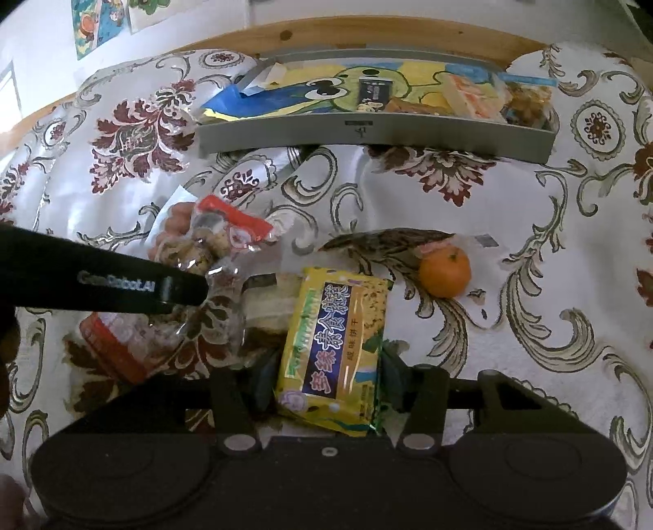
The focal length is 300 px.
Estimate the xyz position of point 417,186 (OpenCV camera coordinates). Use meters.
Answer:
(0.070, -0.077, 0.232)

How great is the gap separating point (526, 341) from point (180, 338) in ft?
0.728

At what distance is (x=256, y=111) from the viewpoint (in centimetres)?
33.0

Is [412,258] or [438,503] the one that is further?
[412,258]

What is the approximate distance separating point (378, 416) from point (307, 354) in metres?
0.041

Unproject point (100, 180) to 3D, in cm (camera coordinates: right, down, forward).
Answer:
(-25.8, -11.3, 25.7)

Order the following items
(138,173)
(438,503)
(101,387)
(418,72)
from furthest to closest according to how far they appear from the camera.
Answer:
(418,72) → (138,173) → (101,387) → (438,503)

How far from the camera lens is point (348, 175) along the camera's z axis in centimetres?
24.0

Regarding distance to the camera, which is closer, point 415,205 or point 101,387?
point 101,387

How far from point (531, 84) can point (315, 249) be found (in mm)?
282

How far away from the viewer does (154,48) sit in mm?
450

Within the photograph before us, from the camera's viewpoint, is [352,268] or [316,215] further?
[316,215]

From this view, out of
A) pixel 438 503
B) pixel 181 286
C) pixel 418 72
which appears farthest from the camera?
pixel 418 72

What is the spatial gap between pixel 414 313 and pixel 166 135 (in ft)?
1.095

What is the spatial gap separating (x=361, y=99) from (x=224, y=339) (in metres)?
0.284

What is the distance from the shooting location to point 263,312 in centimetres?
17.9

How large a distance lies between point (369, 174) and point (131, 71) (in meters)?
0.414

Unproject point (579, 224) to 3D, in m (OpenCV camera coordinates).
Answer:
(0.205, -0.047, 0.185)

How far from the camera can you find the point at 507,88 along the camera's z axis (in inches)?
9.54

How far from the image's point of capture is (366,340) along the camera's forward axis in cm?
13.5

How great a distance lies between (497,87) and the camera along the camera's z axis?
12.44 inches

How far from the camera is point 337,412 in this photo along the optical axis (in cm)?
11.9

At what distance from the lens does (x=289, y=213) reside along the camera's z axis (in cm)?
23.3
